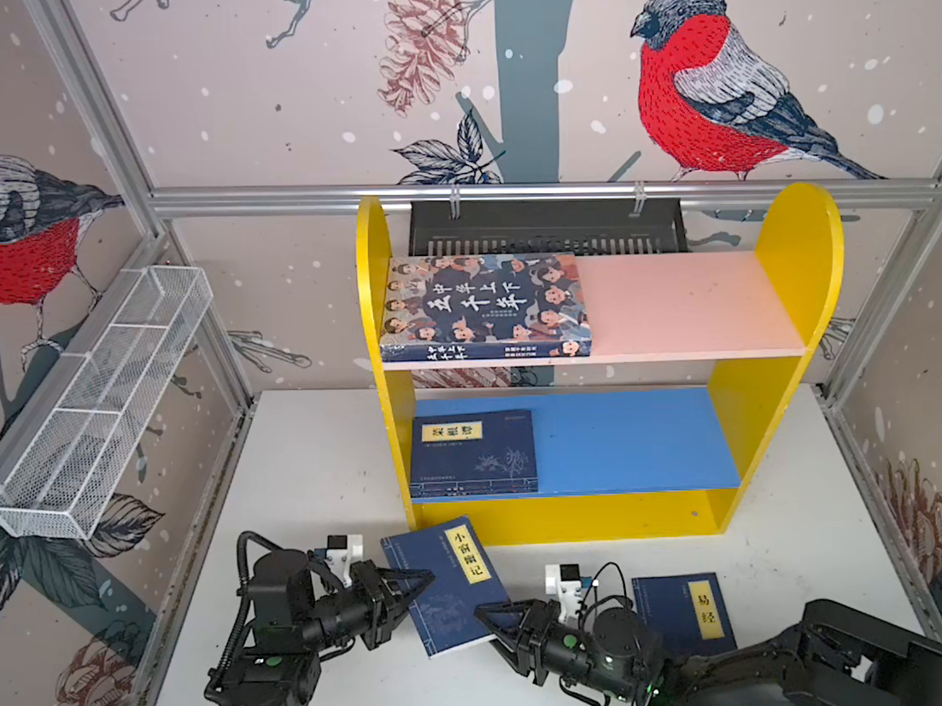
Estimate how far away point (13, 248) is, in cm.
72.1
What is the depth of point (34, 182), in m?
0.75
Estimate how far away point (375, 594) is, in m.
0.71
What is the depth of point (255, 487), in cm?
108.5
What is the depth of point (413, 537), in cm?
84.9
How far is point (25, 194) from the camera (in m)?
0.74
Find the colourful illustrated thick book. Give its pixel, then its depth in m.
(441, 306), 0.723 m
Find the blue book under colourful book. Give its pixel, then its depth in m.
(464, 454), 0.928 m
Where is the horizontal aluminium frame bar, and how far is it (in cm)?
(852, 191), 93.7 cm
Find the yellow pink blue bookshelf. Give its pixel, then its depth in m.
(687, 372), 1.252 m
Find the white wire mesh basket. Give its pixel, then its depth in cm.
(56, 485), 70.6 cm
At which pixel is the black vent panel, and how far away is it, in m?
(480, 228), 0.955 m
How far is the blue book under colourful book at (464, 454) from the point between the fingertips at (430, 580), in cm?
20.7
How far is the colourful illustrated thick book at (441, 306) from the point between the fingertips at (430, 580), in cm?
34.5
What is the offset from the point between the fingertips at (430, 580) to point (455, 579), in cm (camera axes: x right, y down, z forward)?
3.2, -0.1, 0.0
